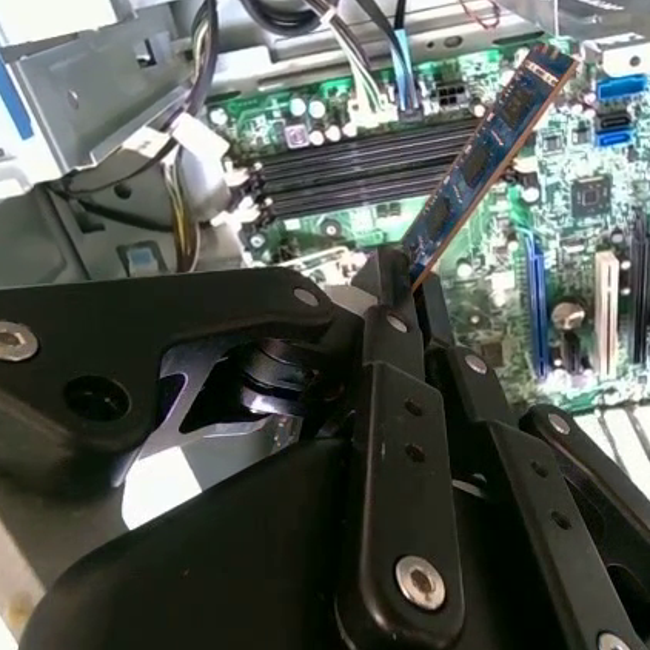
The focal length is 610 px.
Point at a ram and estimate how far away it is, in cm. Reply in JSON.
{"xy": [492, 145], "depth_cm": 14.1}
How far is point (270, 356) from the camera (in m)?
0.107
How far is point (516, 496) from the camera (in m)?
0.083
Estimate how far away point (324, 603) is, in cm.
6.5
